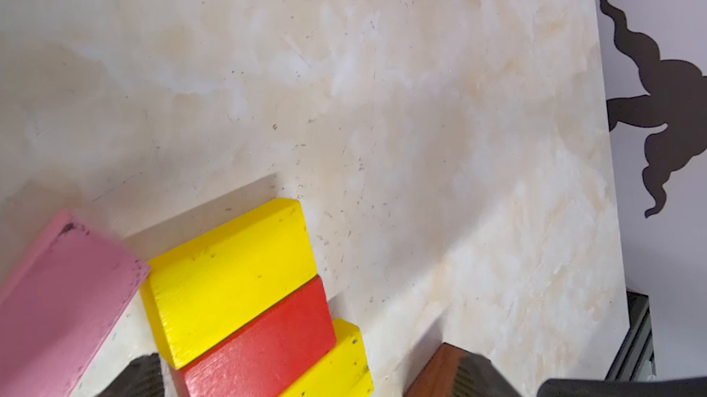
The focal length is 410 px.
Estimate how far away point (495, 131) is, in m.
0.290
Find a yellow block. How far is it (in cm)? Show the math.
Location: (218, 279)
Edges: (150, 321), (310, 243)
Apparent size = √((310 - 150)² + (321 - 243)²) = 178 px
True size ≈ 6.1 cm
Distance = focal length × true size / apparent size = 410 × 6.1 / 178 = 14.1 cm
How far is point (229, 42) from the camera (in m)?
0.156
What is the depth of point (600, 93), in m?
0.440
